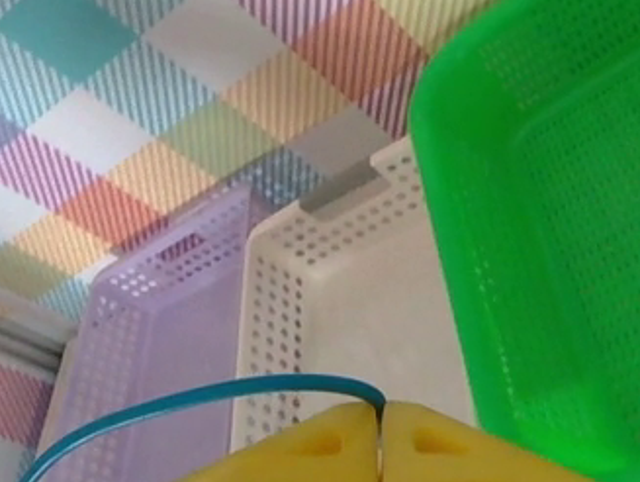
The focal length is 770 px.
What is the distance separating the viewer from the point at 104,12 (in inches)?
24.62

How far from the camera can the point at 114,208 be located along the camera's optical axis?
0.836 metres

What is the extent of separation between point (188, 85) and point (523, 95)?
0.967ft

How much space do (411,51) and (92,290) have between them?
0.450m

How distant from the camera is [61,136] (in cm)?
74.7

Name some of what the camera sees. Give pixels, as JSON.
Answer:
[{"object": "single thin blue cable", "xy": [171, 404]}]

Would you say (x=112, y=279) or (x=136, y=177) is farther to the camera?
(x=112, y=279)

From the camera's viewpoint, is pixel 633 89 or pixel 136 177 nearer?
pixel 633 89

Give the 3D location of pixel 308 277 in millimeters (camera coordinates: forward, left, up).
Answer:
(725, 10, -32)

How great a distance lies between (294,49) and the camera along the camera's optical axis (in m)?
0.649

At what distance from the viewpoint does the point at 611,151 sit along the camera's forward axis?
0.558 metres

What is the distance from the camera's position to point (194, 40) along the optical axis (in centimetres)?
64.5

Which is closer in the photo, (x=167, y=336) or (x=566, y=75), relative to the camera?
(x=566, y=75)

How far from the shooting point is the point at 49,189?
0.811 metres

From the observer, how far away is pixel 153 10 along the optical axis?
24.47 inches

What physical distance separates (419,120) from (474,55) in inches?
2.79

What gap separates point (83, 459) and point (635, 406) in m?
0.538

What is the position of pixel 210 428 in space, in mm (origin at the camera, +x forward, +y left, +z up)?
(746, 101, -172)
